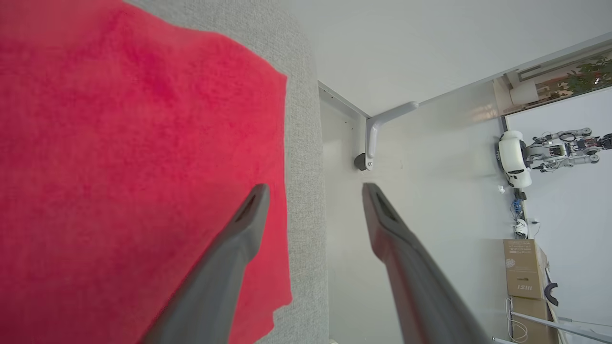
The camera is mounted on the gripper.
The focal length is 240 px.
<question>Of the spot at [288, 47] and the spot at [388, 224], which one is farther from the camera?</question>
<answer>The spot at [288, 47]</answer>
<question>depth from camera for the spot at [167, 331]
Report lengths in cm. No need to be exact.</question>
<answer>5 cm</answer>
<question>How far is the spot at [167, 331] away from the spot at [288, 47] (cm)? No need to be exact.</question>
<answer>25 cm</answer>
